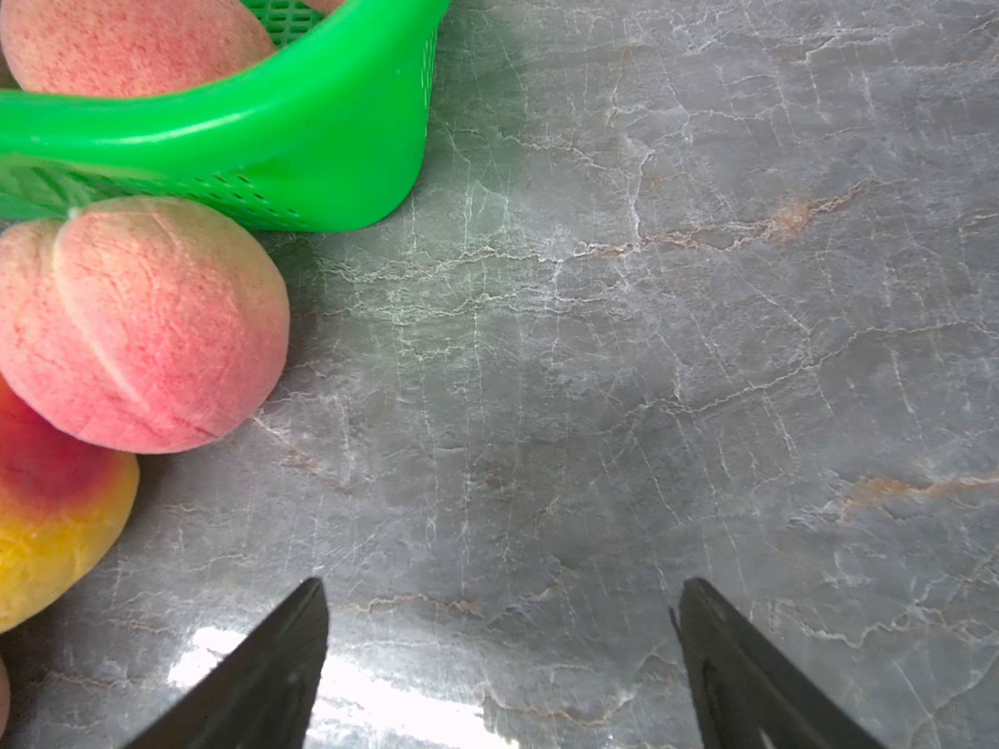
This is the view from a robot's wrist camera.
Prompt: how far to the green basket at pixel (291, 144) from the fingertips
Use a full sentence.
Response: The separation between the fingertips and the green basket measures 10.3 centimeters.

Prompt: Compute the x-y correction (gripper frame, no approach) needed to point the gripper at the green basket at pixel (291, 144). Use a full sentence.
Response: To line the gripper up with the green basket at pixel (291, 144) in its own frame, it should move 4.3 centimeters left and 8.7 centimeters up.

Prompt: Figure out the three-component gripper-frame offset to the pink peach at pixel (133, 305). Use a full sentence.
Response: Relative to the gripper's fingertips, the pink peach at pixel (133, 305) is positioned 9.6 centimeters left, 5.2 centimeters up and 4.2 centimeters forward.

